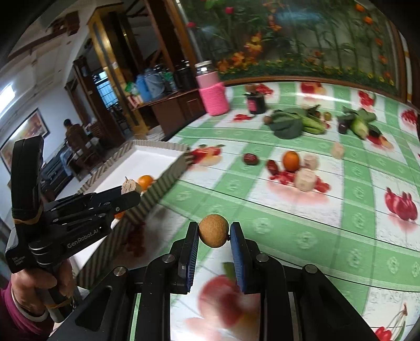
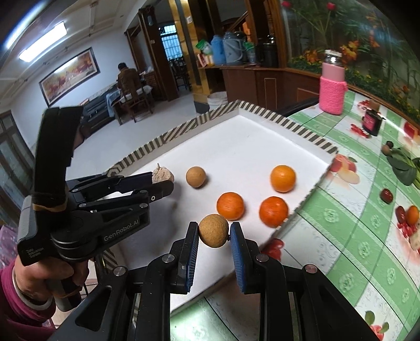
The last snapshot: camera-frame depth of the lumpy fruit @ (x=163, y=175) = 19.4 cm
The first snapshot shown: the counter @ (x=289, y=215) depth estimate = 18.3 cm
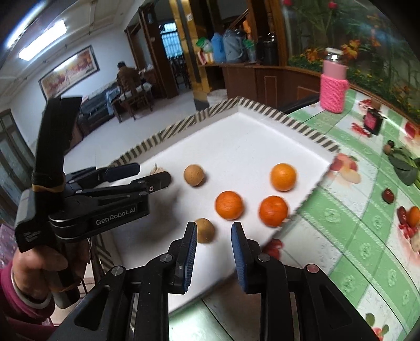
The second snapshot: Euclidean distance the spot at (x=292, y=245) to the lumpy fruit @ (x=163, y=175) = 17.1 cm
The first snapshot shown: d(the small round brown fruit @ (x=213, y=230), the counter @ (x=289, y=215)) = 12.0 cm
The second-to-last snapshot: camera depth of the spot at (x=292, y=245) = 15.0 cm
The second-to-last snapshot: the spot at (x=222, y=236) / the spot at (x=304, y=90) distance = 138.3 cm
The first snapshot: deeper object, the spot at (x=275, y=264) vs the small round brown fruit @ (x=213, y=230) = the small round brown fruit @ (x=213, y=230)
